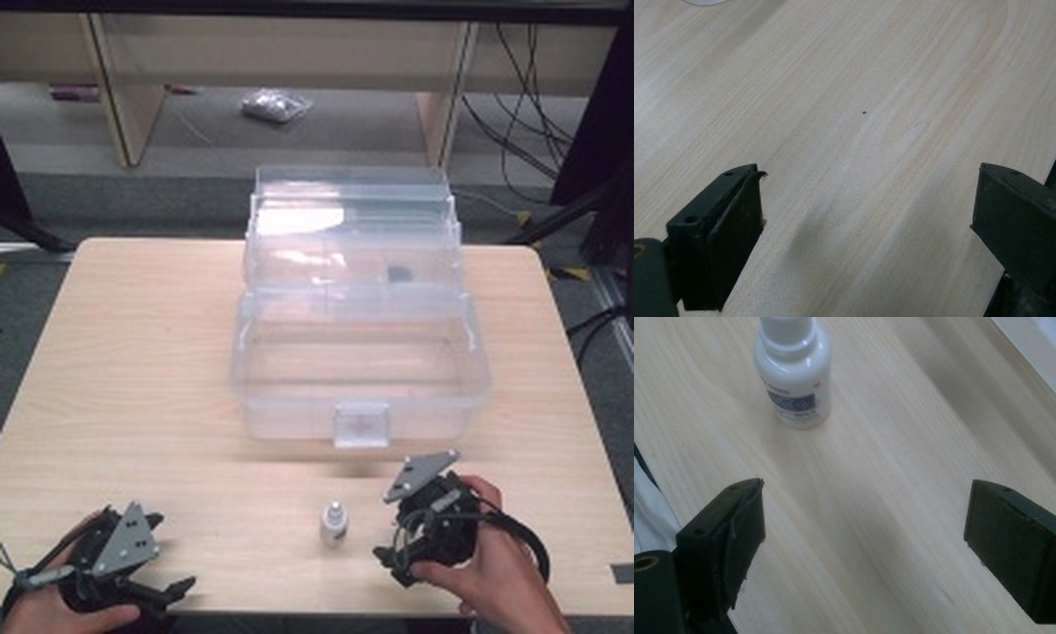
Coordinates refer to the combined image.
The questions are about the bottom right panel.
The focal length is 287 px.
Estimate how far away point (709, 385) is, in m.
0.159
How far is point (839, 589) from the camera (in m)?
0.141
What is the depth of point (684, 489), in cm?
14.7
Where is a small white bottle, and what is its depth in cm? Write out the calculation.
Location: (792, 367)
Edges: (758, 373), (829, 373)
Span in the image = 829 - 758 = 71 px
True span ≈ 2.9 cm
Distance = focal length * true span / span in the image = 287 * 2.9 / 71 = 11.7 cm
